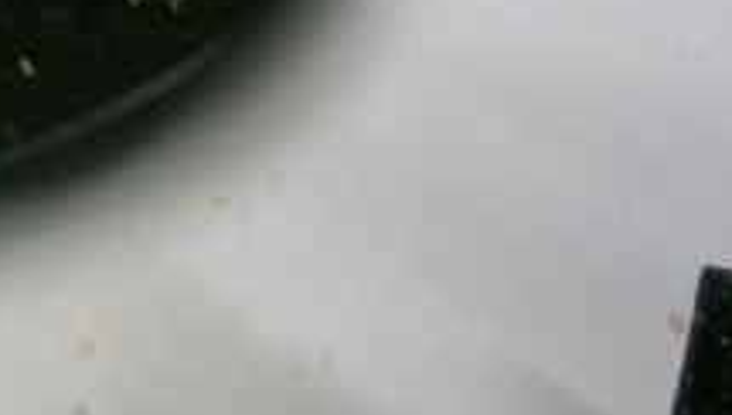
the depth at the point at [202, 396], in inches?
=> 4.9 in
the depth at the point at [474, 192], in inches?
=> 5.8 in
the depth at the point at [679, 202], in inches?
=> 5.7 in
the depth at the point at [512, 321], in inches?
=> 5.2 in
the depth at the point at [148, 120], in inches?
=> 6.4 in
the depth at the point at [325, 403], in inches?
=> 4.9 in
